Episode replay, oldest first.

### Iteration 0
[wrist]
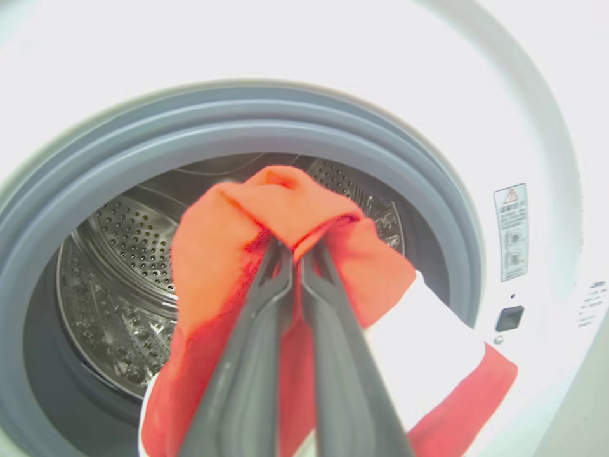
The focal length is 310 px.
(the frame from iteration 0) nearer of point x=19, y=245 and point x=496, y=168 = point x=19, y=245

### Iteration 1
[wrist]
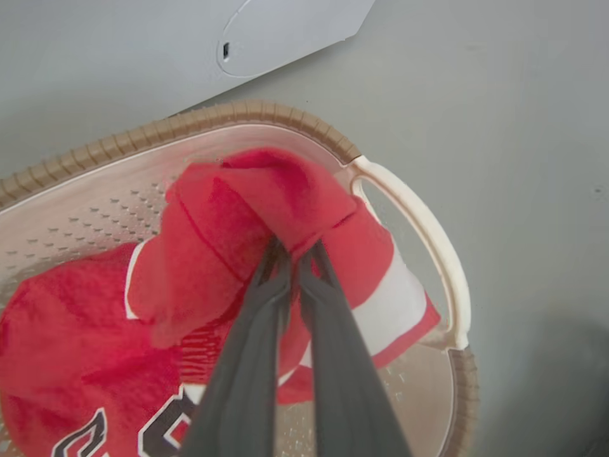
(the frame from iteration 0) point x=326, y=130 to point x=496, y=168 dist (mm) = 120

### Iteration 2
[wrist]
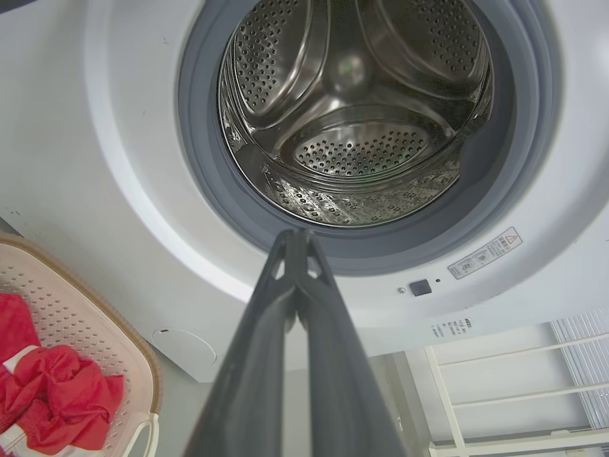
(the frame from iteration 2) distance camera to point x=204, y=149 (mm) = 327
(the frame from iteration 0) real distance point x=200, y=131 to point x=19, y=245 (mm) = 109
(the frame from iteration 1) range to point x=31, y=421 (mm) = 196
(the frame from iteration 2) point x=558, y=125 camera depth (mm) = 262
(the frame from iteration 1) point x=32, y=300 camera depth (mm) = 200
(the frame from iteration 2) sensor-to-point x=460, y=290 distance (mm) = 387
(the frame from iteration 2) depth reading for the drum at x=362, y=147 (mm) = 697
